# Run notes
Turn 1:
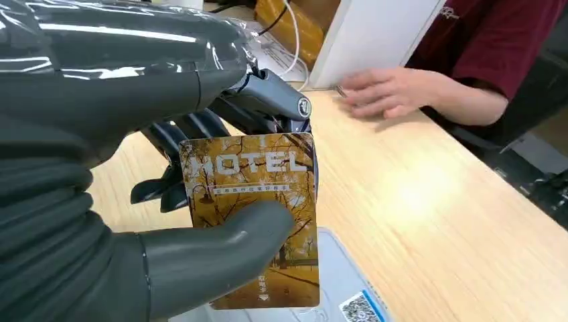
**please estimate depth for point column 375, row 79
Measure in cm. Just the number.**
44.1

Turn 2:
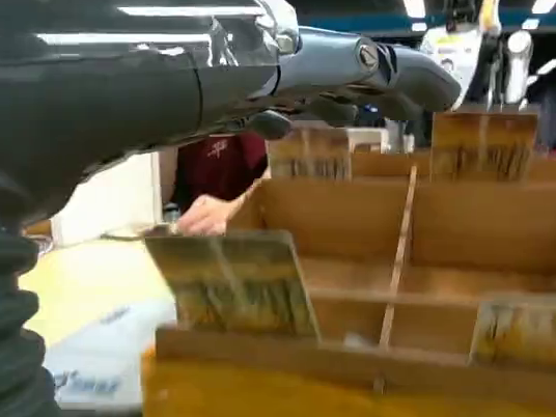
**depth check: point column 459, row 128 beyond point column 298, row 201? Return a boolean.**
False

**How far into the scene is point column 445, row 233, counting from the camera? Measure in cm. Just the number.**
27.1

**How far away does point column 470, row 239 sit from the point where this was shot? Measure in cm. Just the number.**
26.6

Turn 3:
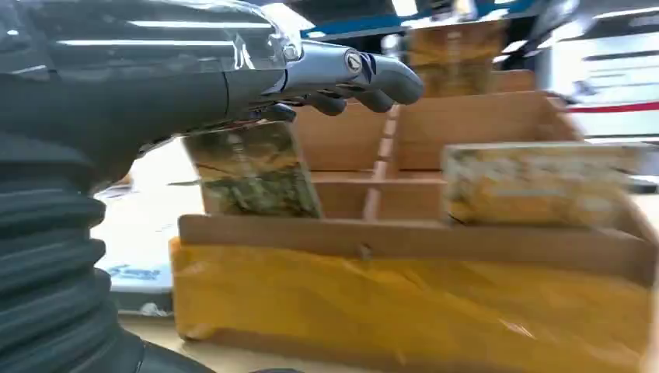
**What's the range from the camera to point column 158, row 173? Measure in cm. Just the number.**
60.7

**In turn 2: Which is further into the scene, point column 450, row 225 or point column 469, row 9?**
point column 469, row 9

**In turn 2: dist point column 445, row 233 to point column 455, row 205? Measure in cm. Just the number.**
2.0

